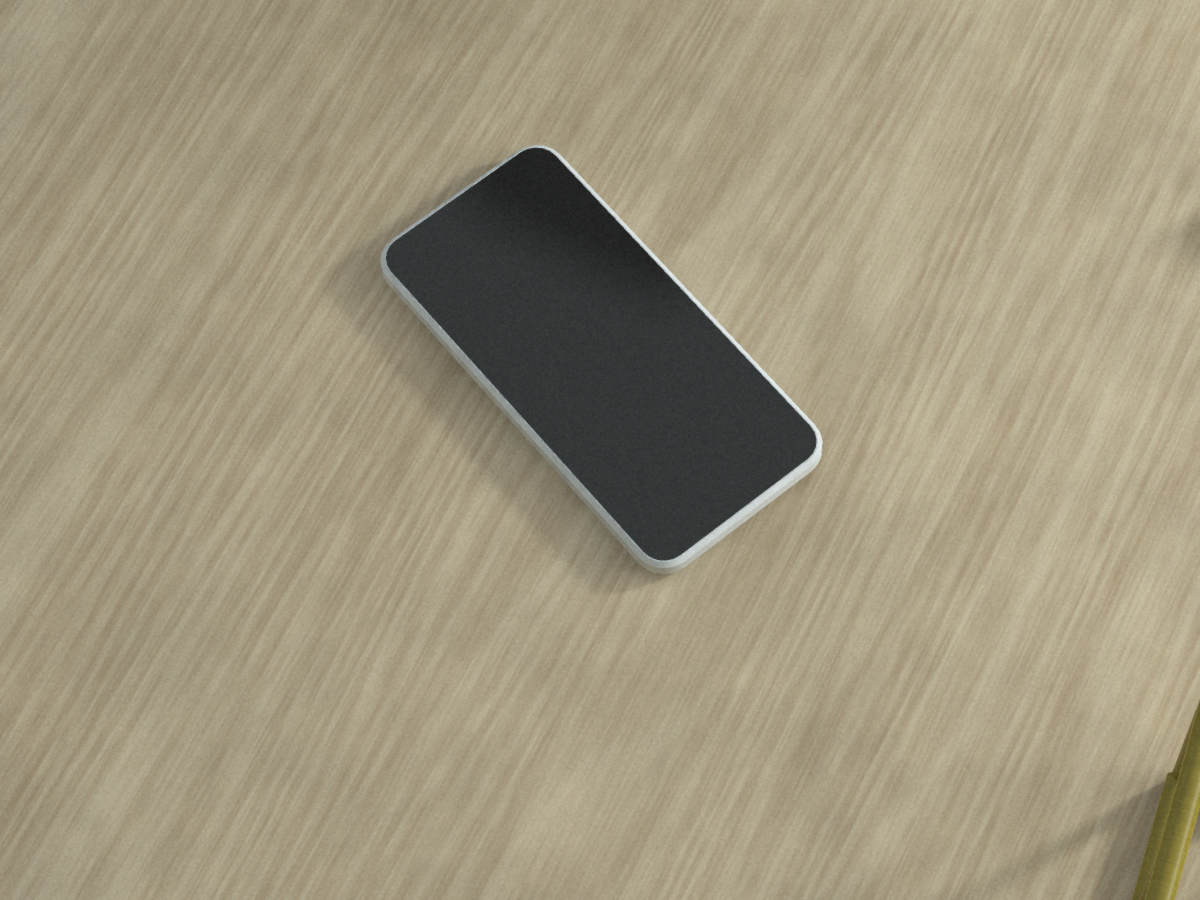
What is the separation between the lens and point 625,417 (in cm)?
111.9

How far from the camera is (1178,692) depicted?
3.549 ft

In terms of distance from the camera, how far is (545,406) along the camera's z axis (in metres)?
1.122

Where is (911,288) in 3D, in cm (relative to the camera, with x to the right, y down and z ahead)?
(10.6, -5.5, 114.8)

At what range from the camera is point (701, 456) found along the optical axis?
1113mm

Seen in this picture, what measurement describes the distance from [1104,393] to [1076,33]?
142mm

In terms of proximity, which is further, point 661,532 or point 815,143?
point 815,143

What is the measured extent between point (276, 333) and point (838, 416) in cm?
19.3

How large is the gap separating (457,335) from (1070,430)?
0.208m

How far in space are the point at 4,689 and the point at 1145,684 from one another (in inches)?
14.50

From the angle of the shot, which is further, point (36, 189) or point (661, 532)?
point (36, 189)

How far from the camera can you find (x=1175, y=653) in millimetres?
1088

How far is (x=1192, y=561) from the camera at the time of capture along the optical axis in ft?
3.614

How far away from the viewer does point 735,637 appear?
1.093m

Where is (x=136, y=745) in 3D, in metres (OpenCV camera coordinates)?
(-0.149, 0.095, 1.081)

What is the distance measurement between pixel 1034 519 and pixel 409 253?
23.0 centimetres

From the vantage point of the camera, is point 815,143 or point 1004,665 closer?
point 1004,665

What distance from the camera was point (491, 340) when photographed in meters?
1.133

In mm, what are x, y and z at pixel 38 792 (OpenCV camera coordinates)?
(-179, 109, 1075)

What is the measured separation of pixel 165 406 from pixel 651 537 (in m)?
0.172

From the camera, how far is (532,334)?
113.4cm
